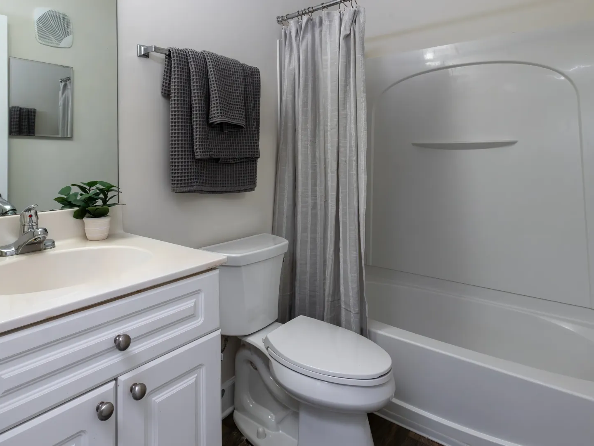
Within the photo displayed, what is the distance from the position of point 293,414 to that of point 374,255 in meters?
1.05

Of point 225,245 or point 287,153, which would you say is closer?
point 225,245

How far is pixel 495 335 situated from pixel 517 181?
0.74 meters

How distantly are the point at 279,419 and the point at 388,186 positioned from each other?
4.37ft

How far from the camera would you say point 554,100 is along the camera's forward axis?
1.76 m

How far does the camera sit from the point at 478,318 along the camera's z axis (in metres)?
1.98

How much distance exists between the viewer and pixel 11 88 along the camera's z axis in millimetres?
1005

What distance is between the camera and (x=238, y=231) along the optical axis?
69.9 inches

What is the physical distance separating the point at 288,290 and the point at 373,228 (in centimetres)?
68

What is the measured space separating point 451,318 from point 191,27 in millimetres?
1854

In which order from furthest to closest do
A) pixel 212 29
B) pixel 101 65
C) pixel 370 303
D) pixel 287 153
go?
pixel 370 303 → pixel 287 153 → pixel 212 29 → pixel 101 65

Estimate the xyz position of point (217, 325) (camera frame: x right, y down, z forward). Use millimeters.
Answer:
(-221, 281, 1034)

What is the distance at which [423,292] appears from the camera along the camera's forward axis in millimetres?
2148

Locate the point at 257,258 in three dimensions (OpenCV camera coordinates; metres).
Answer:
(-0.16, 0.14, 1.48)

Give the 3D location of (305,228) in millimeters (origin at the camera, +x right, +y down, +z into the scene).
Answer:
(35, 27, 1854)

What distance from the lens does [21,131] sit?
1.03 meters

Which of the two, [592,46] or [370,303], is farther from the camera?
[370,303]

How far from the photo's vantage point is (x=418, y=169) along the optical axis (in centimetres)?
211

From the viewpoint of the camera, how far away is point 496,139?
1.89 meters

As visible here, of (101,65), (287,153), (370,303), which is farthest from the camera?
(370,303)

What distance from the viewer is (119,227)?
1.28 m

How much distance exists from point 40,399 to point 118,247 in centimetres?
53

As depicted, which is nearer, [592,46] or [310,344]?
[310,344]
